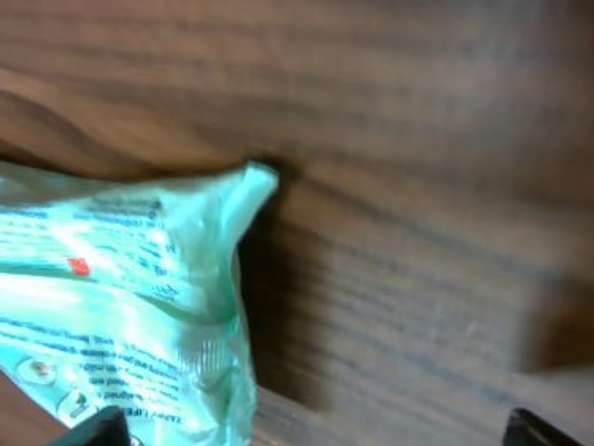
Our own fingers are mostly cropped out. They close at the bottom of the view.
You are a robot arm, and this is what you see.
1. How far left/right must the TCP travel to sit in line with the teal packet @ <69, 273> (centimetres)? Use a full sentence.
Relative to the jaws, the side-to-side position of the teal packet @ <69, 273> is 5.6 cm left.
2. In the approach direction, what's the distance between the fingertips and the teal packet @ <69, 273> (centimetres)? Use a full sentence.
The forward offset of the teal packet @ <69, 273> from the gripper's fingertips along the approach axis is 3.2 cm.
